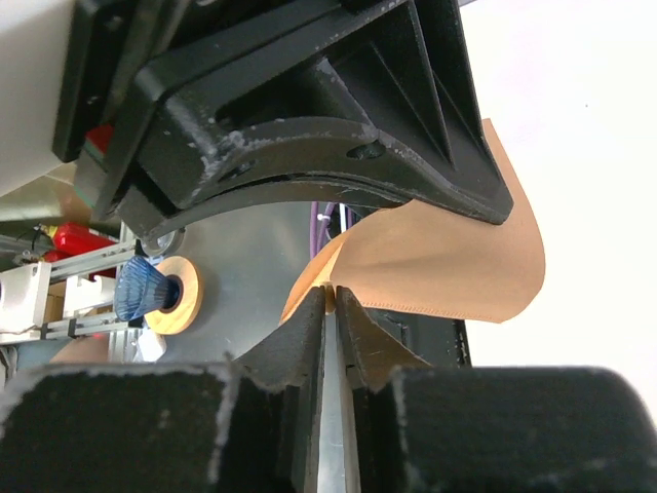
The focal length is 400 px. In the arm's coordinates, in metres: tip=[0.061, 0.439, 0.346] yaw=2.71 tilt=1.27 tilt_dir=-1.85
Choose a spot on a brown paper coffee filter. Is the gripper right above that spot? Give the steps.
Brown paper coffee filter: pixel (416, 257)
Where the gripper would land: (329, 294)
Offset right in the image: about 0.033 m
Offset up in the image: about 0.011 m
Image right, in the arm's axes = (cos(yaw), sin(yaw)) = (cos(2.71), sin(2.71)) = (-0.908, 0.418)
Image up, in the arm's axes = (-sin(yaw), cos(yaw)) = (-0.418, -0.908)
Move = offset right * image right + offset up * image up = 0.033 * (-0.908, 0.418) + 0.011 * (-0.418, -0.908) = (-0.035, 0.004) m
New position = tip + move = (0.061, 0.439) + (-0.035, 0.004) = (0.026, 0.443) m
Length of the move = sqrt((-0.035)^2 + 0.004^2) = 0.035 m
Lined up (within 0.02 m)? 0.035 >= 0.02, so no
